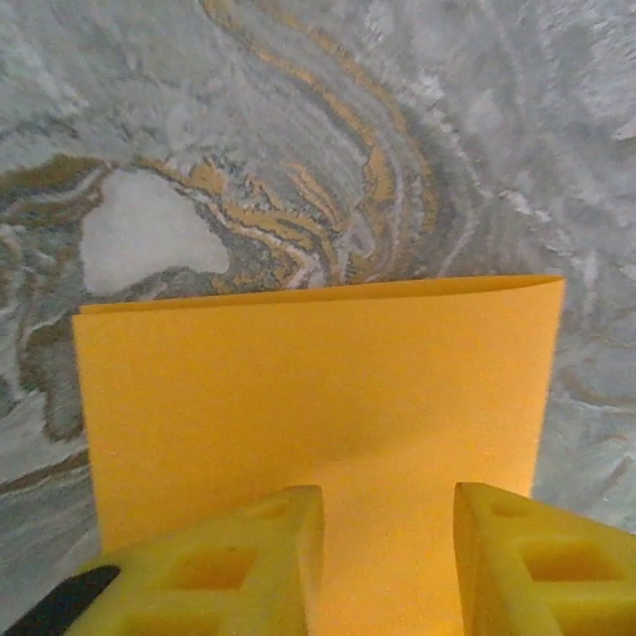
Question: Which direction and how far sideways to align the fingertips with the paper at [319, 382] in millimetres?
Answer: left: 13

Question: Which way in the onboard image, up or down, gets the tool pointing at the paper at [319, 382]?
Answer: up

